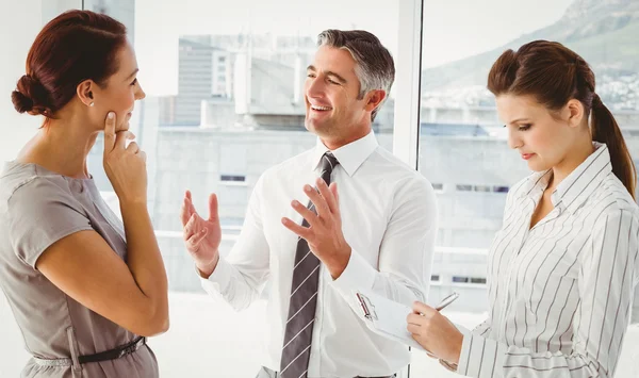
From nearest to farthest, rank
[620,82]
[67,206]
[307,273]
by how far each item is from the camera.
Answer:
1. [67,206]
2. [307,273]
3. [620,82]

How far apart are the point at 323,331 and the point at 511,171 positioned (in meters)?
1.23

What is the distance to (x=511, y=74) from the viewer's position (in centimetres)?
176

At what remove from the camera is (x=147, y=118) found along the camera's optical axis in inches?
124

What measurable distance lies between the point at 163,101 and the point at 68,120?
145cm

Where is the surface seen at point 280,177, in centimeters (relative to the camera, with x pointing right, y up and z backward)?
(-13, 4, -228)

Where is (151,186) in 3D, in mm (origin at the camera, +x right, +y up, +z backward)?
(-773, 10, -3184)

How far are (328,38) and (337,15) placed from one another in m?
0.77

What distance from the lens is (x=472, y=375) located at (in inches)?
62.6

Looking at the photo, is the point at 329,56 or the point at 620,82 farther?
the point at 620,82

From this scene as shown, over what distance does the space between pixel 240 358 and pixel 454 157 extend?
4.31 ft

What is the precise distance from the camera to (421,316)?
1.66m

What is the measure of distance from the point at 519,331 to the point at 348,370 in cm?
56

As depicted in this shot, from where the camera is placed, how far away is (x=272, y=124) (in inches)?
120

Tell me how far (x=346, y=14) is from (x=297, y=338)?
1.50 m

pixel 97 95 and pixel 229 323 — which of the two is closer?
pixel 97 95

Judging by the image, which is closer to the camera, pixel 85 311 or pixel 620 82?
pixel 85 311

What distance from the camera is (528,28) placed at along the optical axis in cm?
281

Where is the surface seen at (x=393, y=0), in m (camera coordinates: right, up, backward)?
(0.31, 0.79, -2.90)

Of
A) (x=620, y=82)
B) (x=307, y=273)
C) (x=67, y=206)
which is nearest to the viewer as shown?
(x=67, y=206)

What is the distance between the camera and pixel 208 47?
3.06m

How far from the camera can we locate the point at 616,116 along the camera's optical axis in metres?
2.76

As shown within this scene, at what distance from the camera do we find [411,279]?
2.03 metres
